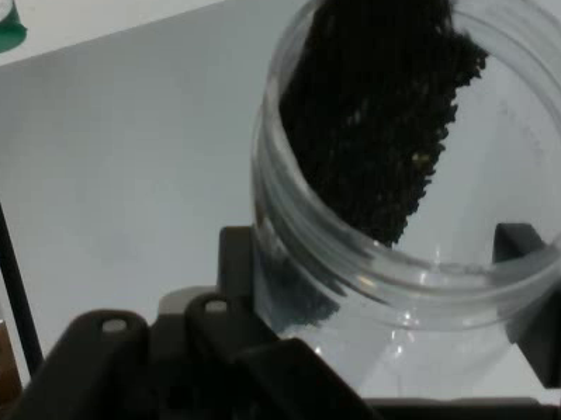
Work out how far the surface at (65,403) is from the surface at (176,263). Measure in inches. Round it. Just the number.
36
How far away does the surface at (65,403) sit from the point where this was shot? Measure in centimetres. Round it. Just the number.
12
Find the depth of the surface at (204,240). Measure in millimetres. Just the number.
1022
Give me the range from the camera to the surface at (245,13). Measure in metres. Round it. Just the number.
1.02
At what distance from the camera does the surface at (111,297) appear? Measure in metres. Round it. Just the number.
1.03
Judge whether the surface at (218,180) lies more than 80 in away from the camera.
No
